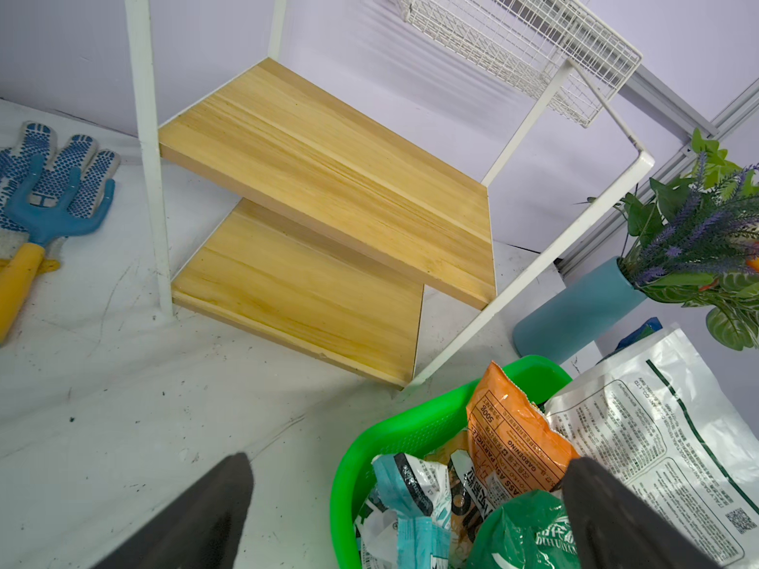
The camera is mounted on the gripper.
The bag near 686,456 lies ahead of the gripper tips, along the gripper axis, by 13.7 cm.
To bring the tool in line with the bag near 686,456, nudge it right.
